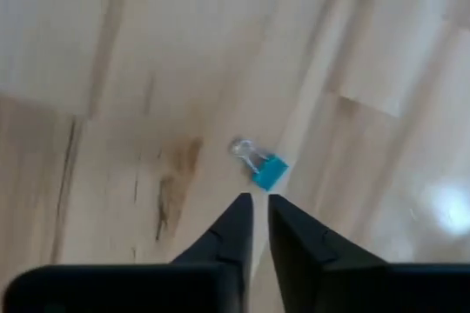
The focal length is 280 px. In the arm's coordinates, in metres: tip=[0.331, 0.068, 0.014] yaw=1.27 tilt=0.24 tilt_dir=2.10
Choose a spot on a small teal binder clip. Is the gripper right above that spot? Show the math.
Small teal binder clip: at (267, 165)
Going straight down, the gripper lands at: (251, 186)
Offset right in the image ≈ 0.007 m
Offset up in the image ≈ 0.011 m
Image right, in the arm's axes = (cos(yaw), sin(yaw)) = (cos(1.27), sin(1.27)) = (0.296, 0.955)
Image up, in the arm's axes = (-sin(yaw), cos(yaw)) = (-0.955, 0.296)
Move = offset right × image right + offset up × image up = 0.007 × (0.296, 0.955) + 0.011 × (-0.955, 0.296) = (-0.008, 0.010) m
Goal = tip + move = (0.331, 0.068) + (-0.008, 0.010) = (0.323, 0.078) m
Distance to move = √((-0.008)² + 0.010²) = 0.013 m
Lined up (within 0.02 m)? 0.013 < 0.02, so yes
